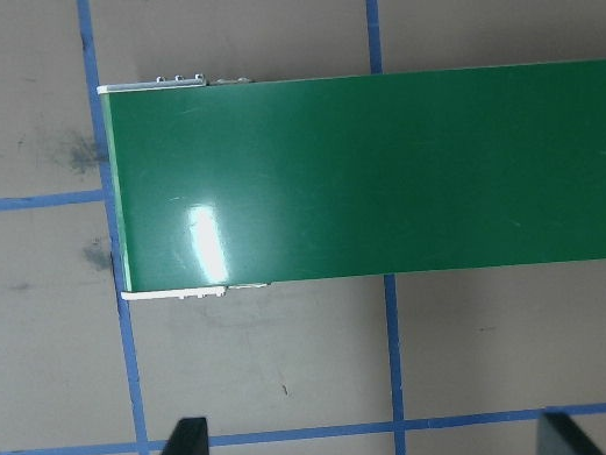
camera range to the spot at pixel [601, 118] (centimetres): 40
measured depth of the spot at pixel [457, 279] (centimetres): 48
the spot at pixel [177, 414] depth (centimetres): 51
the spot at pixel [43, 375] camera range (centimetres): 51
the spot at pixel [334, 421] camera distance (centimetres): 50
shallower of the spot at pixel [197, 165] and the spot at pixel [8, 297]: spot at pixel [197, 165]
